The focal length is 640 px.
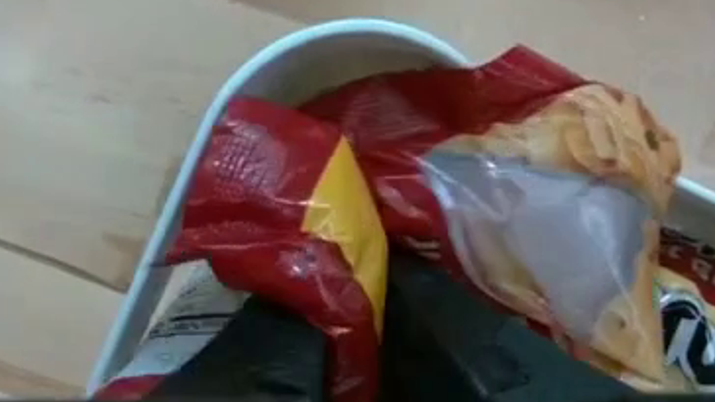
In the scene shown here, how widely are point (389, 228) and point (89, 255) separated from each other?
12.1 cm

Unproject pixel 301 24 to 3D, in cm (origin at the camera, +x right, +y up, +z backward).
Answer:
(-1.5, 4.7, -16.8)

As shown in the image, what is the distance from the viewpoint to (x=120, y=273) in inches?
7.19

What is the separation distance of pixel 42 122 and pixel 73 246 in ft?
0.121

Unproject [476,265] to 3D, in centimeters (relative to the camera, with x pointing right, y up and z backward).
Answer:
(1.7, -0.9, -9.4)

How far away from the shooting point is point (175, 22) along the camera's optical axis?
169 mm

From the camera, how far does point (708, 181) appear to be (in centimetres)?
17.0

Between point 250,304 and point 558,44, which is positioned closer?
point 250,304

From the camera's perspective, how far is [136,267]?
181 mm

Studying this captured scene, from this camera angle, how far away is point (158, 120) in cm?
17.4

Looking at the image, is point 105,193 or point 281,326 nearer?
point 281,326

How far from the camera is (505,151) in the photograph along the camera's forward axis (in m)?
0.096

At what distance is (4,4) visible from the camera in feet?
0.558

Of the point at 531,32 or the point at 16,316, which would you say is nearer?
the point at 531,32

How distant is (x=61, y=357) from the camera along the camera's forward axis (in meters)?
0.188

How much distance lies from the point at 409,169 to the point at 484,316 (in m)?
0.027

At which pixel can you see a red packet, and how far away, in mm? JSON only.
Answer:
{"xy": [327, 212], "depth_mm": 82}
